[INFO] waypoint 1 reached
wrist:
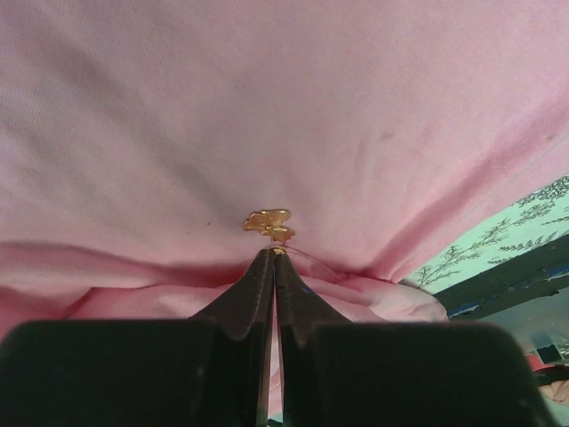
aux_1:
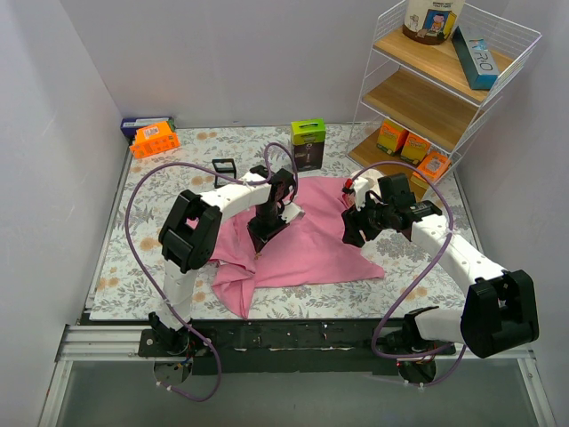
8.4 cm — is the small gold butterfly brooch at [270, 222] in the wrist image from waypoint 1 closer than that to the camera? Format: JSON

{"value": false}

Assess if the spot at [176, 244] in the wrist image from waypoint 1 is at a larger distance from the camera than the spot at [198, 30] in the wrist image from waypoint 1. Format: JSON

{"value": true}

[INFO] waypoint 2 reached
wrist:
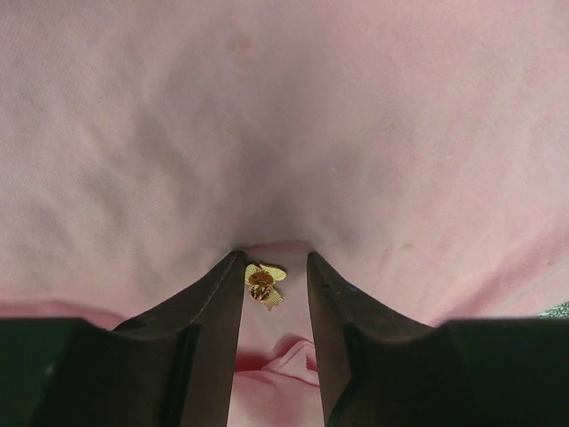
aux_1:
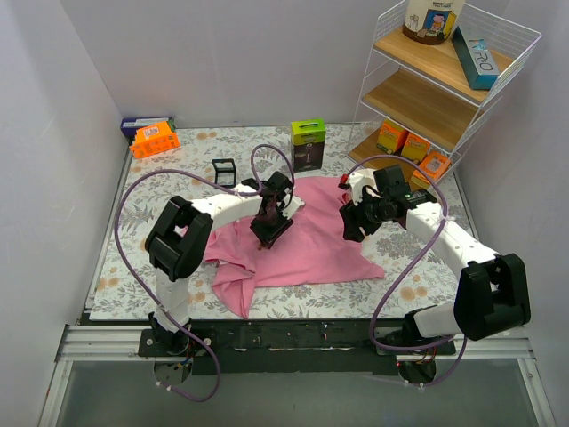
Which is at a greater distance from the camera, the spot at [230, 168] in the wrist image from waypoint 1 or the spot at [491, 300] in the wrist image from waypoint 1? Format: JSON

{"value": "spot at [491, 300] in the wrist image from waypoint 1"}

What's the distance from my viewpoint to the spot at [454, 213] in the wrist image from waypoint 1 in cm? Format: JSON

{"value_cm": 16.7}

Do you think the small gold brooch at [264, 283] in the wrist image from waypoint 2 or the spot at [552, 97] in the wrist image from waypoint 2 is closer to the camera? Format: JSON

{"value": "spot at [552, 97] in the wrist image from waypoint 2"}

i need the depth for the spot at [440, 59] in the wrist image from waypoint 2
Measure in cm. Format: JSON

{"value_cm": 9.9}

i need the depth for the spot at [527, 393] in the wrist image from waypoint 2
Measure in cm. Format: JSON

{"value_cm": 3.0}

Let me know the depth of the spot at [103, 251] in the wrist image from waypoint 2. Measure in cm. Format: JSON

{"value_cm": 14.0}

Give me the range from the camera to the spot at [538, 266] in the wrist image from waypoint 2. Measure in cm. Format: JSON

{"value_cm": 15.3}

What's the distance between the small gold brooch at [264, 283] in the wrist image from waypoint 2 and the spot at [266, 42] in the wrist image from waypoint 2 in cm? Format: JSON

{"value_cm": 9.6}

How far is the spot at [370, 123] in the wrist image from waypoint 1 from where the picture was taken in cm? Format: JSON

{"value_cm": 11.9}

